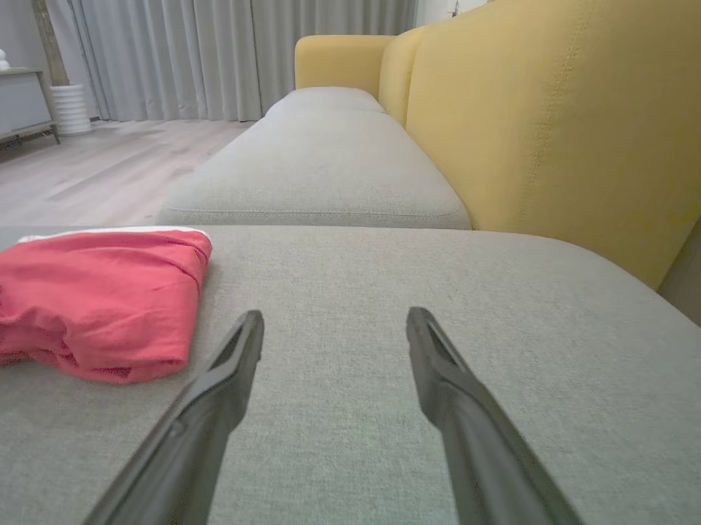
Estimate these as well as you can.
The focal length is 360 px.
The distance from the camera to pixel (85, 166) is 2050 millimetres.
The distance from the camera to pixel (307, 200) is 607 millimetres.
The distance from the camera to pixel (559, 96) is 498 millimetres.
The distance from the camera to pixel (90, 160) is 2171 millimetres.
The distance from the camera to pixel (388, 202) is 614 millimetres.
